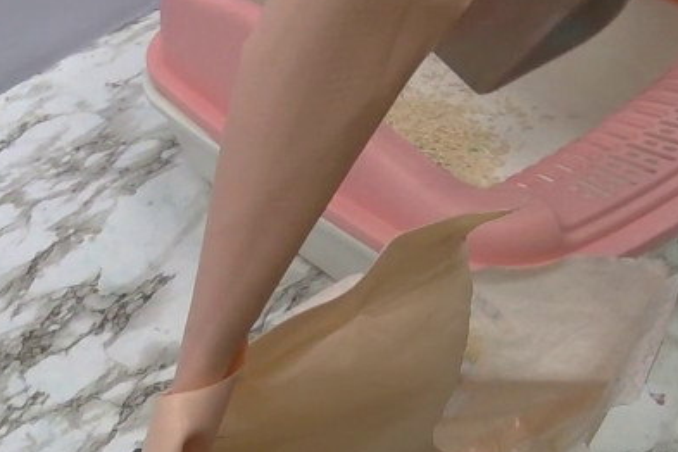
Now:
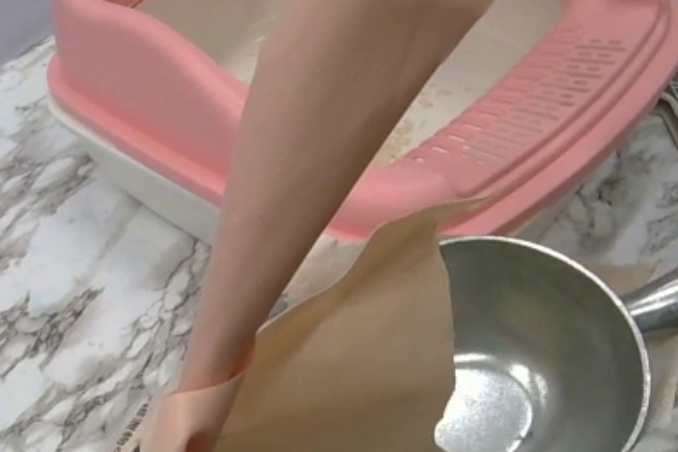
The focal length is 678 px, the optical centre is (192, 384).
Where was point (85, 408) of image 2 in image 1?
[145, 392]
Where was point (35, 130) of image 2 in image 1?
[122, 108]
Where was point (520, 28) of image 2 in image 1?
[639, 59]
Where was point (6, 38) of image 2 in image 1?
[103, 13]
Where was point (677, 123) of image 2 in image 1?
out of view
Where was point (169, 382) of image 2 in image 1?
hidden
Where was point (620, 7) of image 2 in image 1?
out of view
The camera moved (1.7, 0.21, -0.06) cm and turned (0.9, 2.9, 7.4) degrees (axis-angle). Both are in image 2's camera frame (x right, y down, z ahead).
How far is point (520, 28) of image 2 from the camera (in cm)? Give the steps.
Match in image 1: (639, 59)
Lens distortion: small
With the camera's turn undone = (639, 59) rotated by (-0.9, -2.9, -7.4) degrees = (546, 31)
Shift in x = 546 - 520 = 26 px
Pixels from centre = 546 - 192 = 354 px
Depth = (focal length × move right - pixels from centre × move ahead) / shift = (678 × 1.7 - 354 × (-0.06)) / 26 = (1152.6 - (-21.24)) / 26 = 1173.84 / 26 = 45.1 cm
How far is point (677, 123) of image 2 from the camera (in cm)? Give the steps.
Match in image 1: out of view, so can't triangulate
Depth by eye ≈ 44.2 cm
